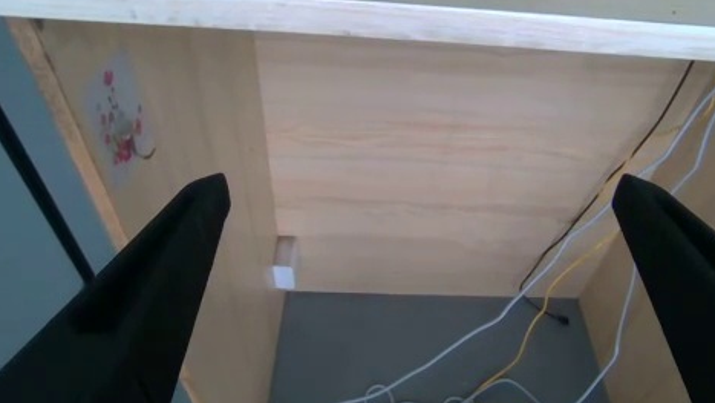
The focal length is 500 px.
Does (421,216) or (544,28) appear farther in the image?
(421,216)

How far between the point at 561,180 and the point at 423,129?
302 millimetres

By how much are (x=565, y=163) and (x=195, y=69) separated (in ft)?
2.257

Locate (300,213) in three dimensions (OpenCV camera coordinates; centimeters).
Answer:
(-11.1, 2.9, 104.4)

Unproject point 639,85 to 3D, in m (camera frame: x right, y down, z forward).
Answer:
(0.463, -0.189, 0.805)

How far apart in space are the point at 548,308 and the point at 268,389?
68.3 cm

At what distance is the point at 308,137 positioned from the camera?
2.956ft

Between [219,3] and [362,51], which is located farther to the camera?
[362,51]

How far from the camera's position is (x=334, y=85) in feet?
2.691

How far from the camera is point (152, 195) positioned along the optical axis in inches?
17.93

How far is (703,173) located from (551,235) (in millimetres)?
329

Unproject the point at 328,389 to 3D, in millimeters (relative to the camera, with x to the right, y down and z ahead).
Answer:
(-58, 406, 1083)

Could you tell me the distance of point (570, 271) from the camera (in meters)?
1.160

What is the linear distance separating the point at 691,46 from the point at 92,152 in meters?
0.369

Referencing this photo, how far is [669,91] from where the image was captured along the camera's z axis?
810 millimetres

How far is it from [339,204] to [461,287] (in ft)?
1.348

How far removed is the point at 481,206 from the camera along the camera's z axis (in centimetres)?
102.0

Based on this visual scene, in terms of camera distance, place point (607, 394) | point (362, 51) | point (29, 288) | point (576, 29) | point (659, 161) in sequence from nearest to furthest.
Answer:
1. point (576, 29)
2. point (362, 51)
3. point (659, 161)
4. point (607, 394)
5. point (29, 288)

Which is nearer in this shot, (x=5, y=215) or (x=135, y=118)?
(x=135, y=118)

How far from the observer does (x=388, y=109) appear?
2.800ft

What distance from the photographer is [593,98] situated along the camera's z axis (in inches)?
32.60

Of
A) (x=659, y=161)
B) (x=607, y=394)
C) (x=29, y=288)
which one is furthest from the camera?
(x=29, y=288)

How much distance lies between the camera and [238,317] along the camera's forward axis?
0.780 metres
